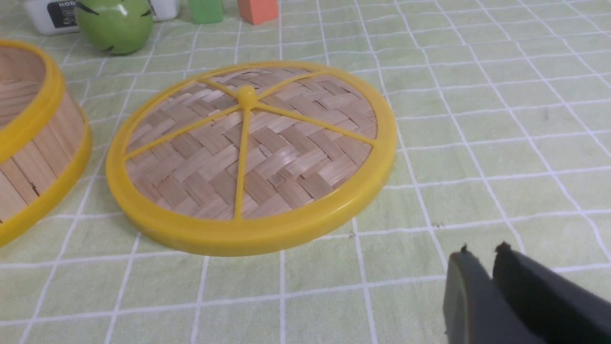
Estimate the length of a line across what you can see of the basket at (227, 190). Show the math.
Physical span ≈ 21.3 cm
Edge pixels: (106, 177), (395, 140)
Span in the image = √((395 − 106)² + (177 − 140)²) = 291 px
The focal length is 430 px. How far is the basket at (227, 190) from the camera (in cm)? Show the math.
Depth = focal length × physical span ÷ span in the image = 430 × 21.3 ÷ 291 = 31.5 cm
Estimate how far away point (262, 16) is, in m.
0.53
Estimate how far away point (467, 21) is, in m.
0.49
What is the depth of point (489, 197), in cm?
29.8
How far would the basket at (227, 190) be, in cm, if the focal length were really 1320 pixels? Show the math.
Depth = focal length × physical span ÷ span in the image = 1320 × 21.3 ÷ 291 = 96.6 cm
